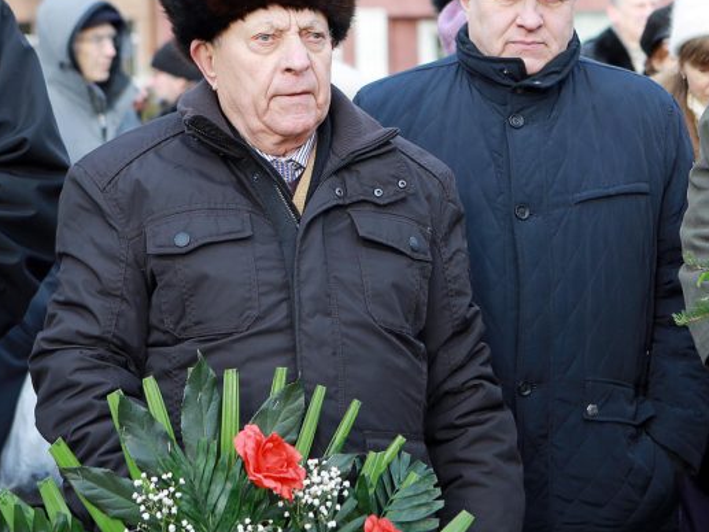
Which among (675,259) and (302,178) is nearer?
(302,178)

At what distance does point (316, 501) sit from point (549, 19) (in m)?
1.73

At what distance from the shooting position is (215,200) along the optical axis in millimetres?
3336

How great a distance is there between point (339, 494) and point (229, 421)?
0.81 feet

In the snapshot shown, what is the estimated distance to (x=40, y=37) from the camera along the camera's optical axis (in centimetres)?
802

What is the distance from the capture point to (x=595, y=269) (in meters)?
4.00

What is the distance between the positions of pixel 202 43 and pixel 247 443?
1052 millimetres

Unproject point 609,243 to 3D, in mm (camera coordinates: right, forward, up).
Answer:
(636, 4011, 56)

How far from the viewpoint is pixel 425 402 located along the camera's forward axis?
3479mm

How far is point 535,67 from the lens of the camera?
416cm

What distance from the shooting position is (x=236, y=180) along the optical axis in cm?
339

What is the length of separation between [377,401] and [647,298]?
105cm

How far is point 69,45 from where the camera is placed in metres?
7.86

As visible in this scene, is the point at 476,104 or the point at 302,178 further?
the point at 476,104

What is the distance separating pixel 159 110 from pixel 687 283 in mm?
7654

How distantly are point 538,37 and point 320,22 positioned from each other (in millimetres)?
855

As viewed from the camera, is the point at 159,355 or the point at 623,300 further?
the point at 623,300

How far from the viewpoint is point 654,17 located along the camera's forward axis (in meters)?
6.24

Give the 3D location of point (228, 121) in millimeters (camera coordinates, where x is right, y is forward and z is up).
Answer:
(-268, 3461, 308)

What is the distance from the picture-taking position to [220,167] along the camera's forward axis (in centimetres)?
339

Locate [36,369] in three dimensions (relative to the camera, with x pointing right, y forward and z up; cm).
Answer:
(-64, 331, -21)
